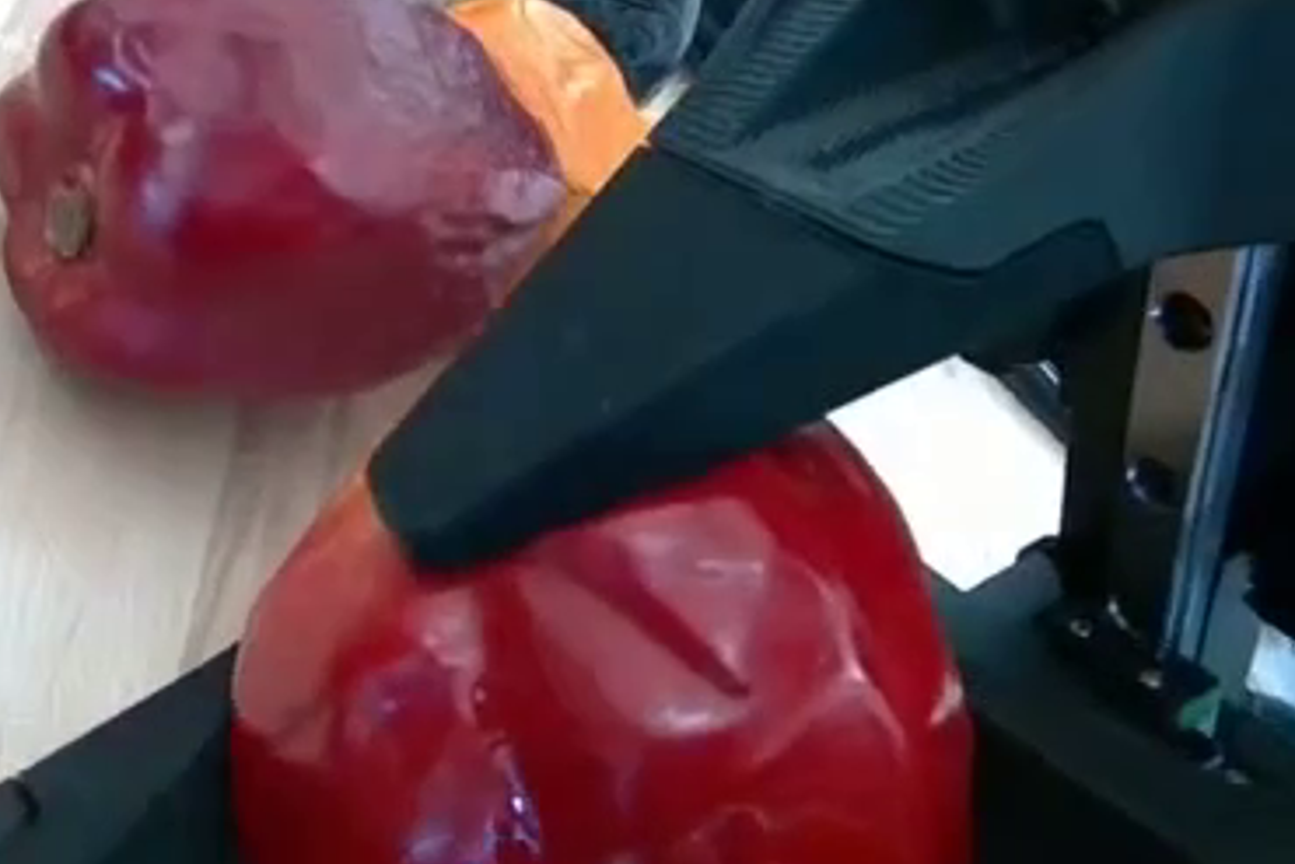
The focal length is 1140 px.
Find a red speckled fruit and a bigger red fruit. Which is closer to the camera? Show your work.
Red speckled fruit: at (278, 176), depth ≈ 13.9 cm
Bigger red fruit: at (603, 750), depth ≈ 7.4 cm
Comparison: 7.4 < 13.9
Closer: bigger red fruit
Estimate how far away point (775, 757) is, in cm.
7.4
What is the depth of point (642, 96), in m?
0.313
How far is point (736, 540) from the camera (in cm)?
7.8
